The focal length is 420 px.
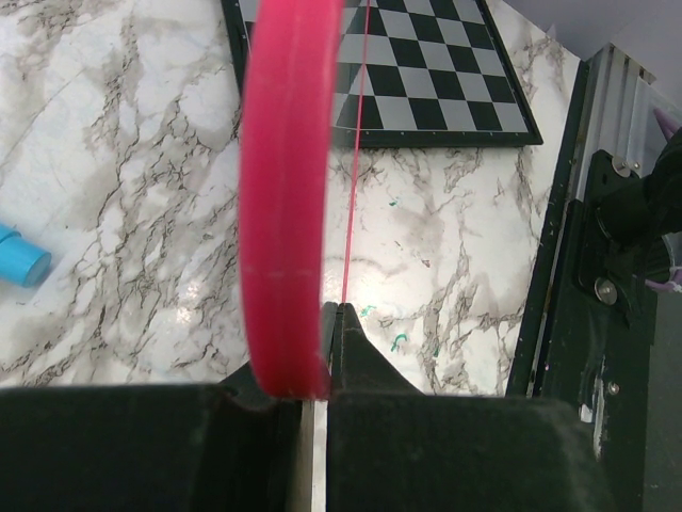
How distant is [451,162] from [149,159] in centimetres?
27.4

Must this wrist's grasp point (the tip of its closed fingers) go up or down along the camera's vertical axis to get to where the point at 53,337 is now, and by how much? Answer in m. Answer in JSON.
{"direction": "down", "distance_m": 0.027}

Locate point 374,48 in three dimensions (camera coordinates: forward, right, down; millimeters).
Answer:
(396, 29, -203)

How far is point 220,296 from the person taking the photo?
293mm

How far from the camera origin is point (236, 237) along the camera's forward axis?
0.311 m

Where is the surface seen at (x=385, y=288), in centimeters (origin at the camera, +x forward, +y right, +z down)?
(34.3, 3.4, 2.2)

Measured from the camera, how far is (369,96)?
375 mm

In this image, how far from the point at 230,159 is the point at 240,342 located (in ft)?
0.473

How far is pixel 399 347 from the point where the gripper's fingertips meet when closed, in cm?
19.4

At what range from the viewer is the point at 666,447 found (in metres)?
0.395

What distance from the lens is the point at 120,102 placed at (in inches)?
12.27

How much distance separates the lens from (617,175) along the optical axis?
0.500 m

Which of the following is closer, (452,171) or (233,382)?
(233,382)

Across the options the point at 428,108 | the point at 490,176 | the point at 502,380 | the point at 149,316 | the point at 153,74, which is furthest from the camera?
the point at 490,176

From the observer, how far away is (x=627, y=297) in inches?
17.16

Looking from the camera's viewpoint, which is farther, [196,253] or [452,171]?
[452,171]

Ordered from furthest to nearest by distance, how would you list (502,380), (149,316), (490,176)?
1. (490,176)
2. (502,380)
3. (149,316)

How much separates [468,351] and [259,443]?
1.081 feet

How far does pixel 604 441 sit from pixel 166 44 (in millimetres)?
513

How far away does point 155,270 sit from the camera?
28.3 centimetres

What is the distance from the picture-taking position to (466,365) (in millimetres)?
347

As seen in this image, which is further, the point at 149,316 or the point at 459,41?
the point at 459,41

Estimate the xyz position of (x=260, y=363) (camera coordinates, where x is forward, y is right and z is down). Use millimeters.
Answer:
(63, -13, 15)

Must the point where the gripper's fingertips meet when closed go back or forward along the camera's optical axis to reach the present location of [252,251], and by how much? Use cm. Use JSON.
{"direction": "back", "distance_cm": 9.3}

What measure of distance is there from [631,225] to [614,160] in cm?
12.6

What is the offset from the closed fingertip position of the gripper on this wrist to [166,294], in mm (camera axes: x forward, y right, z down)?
(131, -113, 4)

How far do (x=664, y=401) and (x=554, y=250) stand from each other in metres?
0.184
